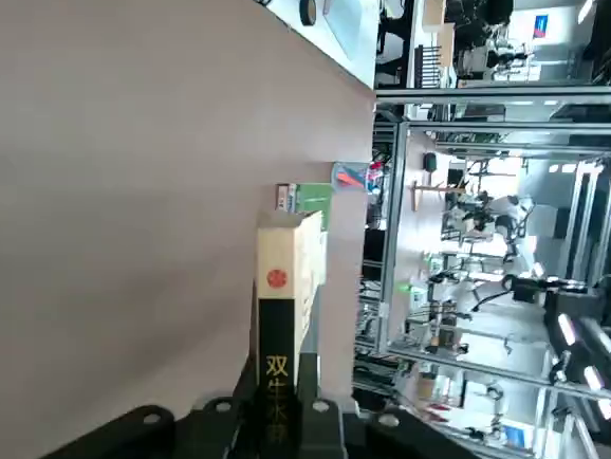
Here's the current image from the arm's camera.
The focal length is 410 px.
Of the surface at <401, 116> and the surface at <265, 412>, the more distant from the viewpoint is the surface at <401, 116>.
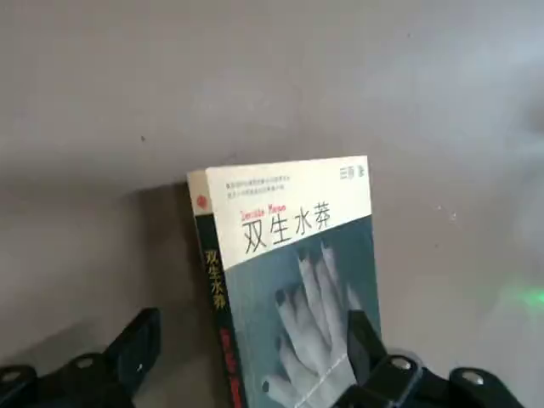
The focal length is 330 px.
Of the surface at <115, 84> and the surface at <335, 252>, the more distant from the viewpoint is the surface at <335, 252>.
